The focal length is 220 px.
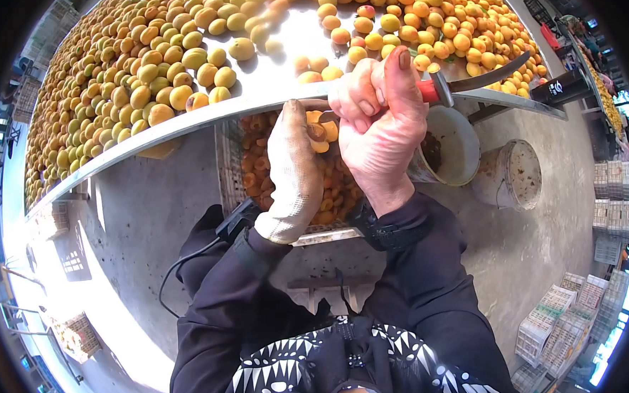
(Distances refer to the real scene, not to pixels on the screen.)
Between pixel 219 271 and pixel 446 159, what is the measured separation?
73.4 cm

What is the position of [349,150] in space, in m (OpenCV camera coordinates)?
(0.031, -0.041, 0.191)

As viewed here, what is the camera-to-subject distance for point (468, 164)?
533mm

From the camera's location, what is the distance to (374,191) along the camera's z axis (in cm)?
19.8

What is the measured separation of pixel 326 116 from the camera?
0.22 m

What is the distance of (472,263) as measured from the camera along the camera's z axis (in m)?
0.74

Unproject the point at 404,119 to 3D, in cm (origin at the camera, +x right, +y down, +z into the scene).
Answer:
(6.2, -5.4, 13.6)

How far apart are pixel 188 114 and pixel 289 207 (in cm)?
22.8

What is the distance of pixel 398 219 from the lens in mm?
205

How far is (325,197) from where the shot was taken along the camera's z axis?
570 mm

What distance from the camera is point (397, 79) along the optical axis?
4.75 inches

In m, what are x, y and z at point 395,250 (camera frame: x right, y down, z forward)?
(0.089, 0.060, 0.227)

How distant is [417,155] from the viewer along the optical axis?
1.715ft

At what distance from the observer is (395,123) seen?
14.3 cm

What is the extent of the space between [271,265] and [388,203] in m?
0.14

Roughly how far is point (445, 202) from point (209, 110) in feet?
2.77
